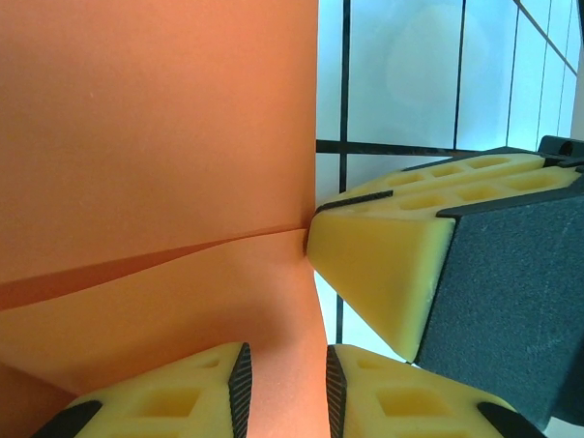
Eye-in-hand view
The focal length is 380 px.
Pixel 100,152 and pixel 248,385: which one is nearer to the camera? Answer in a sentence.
Pixel 100,152 is nearer the lens.
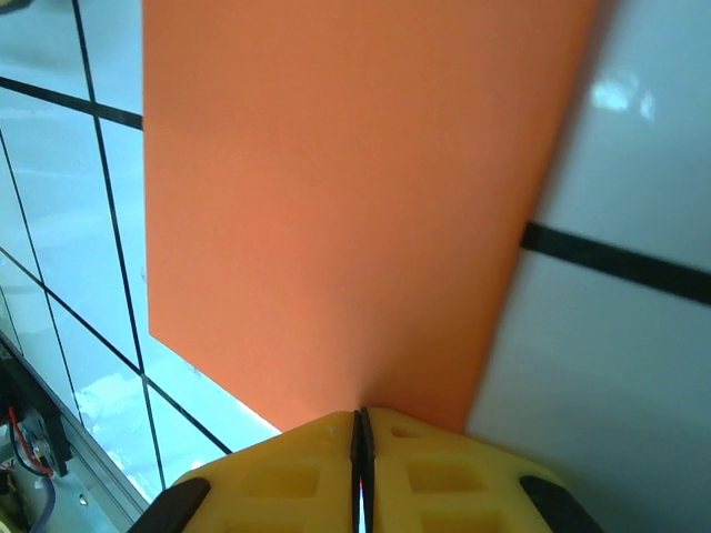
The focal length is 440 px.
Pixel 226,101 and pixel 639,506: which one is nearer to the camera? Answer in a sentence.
Pixel 639,506 is nearer the lens.
